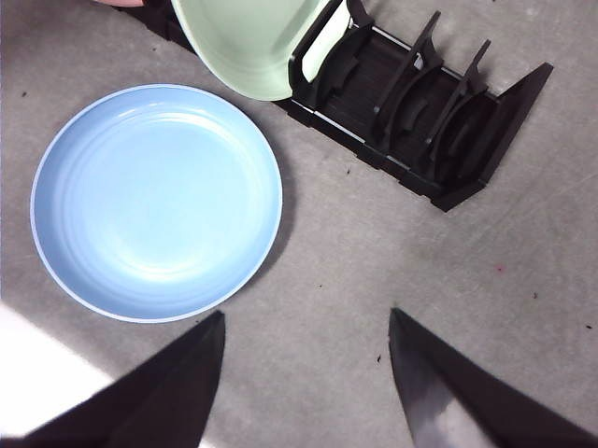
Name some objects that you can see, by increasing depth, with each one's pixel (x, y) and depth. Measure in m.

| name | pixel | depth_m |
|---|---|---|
| light green plate | [249, 45] | 0.344 |
| black dish rack | [440, 132] | 0.358 |
| light blue plate | [152, 203] | 0.362 |

